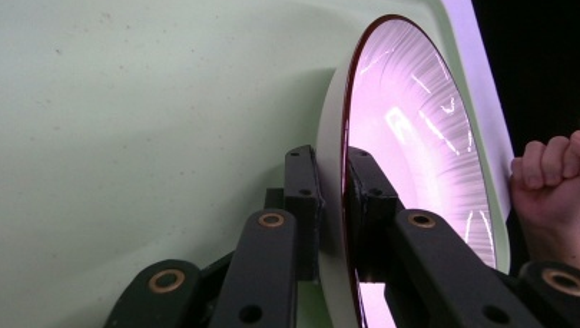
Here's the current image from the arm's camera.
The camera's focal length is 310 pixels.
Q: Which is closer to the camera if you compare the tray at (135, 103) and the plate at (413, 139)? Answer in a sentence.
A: The closer one is the tray.
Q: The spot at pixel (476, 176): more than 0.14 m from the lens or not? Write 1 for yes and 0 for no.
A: 1
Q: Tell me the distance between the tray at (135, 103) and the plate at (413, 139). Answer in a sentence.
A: It comes to 0.169 m.
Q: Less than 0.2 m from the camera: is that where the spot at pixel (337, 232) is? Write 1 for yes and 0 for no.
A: 1
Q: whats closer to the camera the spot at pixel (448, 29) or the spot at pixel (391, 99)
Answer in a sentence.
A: It's the spot at pixel (391, 99).
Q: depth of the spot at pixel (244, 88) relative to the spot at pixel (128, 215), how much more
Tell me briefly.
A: by 0.032 m
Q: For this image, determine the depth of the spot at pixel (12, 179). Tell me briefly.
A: About 0.066 m.
